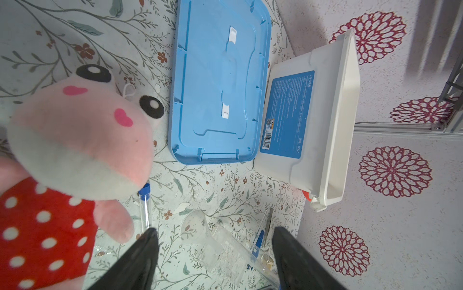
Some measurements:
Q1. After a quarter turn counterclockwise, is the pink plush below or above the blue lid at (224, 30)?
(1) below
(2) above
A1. (1) below

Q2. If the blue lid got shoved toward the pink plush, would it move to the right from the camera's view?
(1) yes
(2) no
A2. (2) no

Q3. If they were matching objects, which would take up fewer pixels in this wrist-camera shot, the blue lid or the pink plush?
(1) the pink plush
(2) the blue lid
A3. (2) the blue lid

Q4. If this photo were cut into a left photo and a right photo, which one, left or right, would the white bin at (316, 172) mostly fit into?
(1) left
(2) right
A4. (2) right

